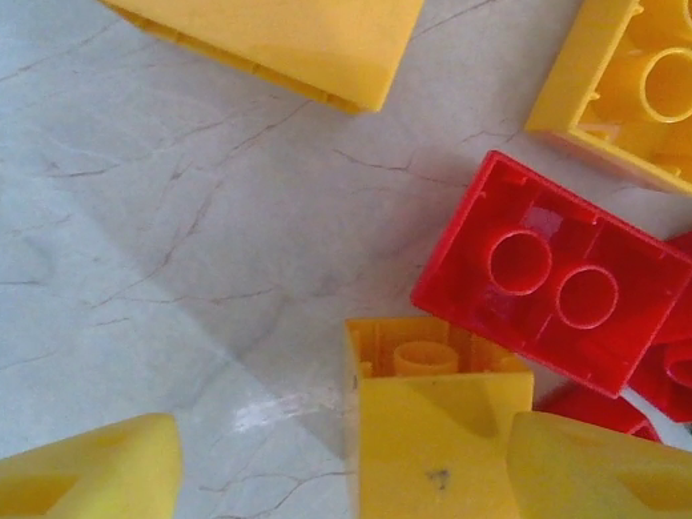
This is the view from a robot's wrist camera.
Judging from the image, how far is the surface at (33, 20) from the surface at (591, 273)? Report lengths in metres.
0.121 m.
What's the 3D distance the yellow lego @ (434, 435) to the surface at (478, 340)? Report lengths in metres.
0.024 m.
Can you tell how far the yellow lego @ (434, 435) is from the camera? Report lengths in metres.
0.098 m.
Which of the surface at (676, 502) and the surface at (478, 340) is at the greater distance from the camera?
The surface at (478, 340).
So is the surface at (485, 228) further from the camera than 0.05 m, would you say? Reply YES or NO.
YES.
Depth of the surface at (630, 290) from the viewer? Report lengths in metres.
0.108 m.
